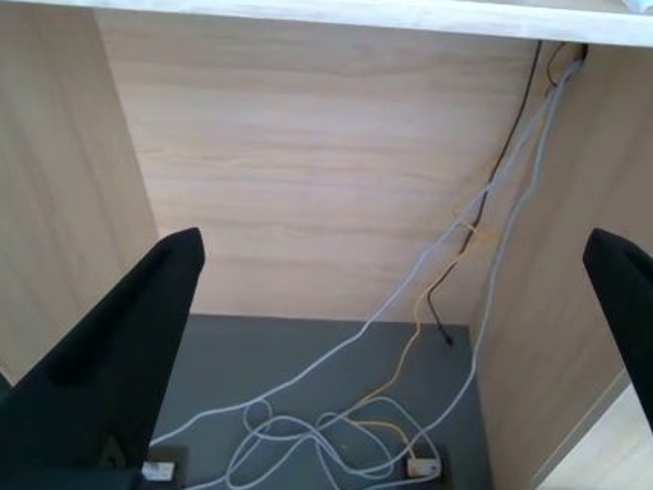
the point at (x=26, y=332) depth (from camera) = 743 mm
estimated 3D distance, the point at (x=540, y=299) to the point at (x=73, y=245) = 782 mm
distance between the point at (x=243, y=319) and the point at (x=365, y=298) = 323 mm
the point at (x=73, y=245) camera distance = 842 mm
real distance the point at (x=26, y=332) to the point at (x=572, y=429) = 805 mm
